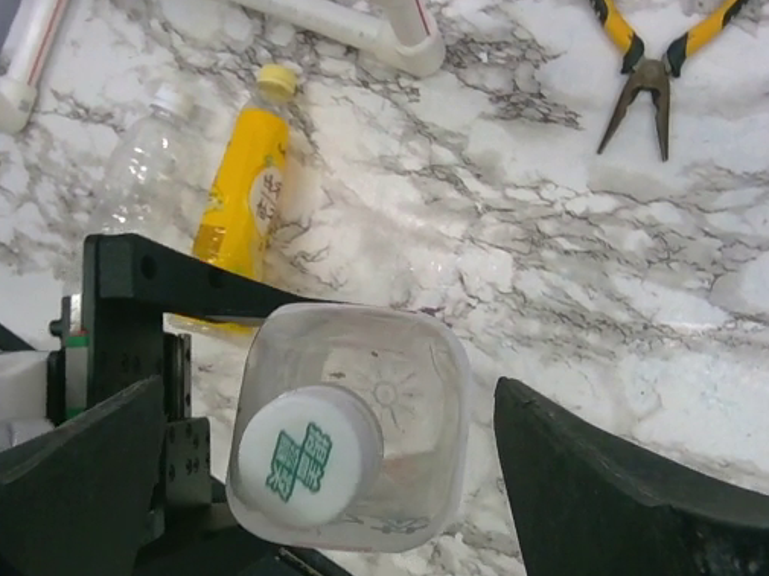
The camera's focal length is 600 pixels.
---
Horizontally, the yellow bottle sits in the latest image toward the left.
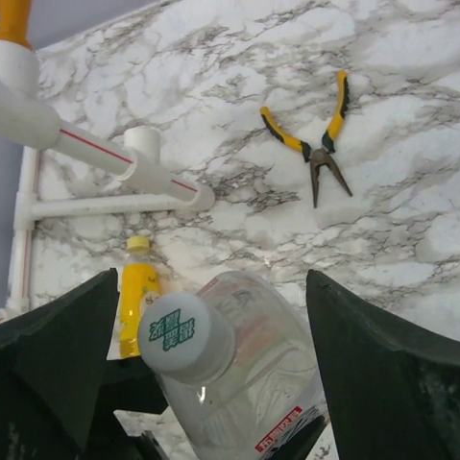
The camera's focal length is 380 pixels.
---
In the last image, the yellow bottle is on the left.
